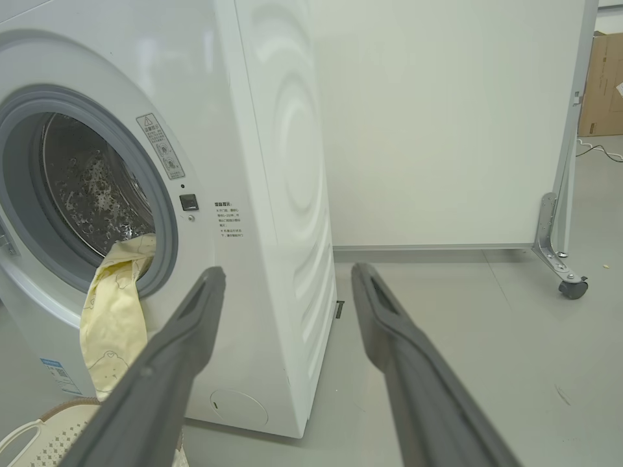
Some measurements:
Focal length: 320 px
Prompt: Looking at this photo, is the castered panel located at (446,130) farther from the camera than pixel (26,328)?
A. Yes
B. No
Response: A.

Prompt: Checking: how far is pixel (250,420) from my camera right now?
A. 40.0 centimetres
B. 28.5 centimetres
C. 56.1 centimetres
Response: C.

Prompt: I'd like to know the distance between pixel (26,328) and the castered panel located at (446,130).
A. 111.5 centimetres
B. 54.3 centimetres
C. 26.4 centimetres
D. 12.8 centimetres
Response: A.

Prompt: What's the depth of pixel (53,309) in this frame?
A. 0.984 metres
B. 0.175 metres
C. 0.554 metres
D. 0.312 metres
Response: C.

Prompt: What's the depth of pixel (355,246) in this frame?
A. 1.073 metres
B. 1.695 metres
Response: A.

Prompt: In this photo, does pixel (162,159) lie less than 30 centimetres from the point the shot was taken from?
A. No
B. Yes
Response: A.

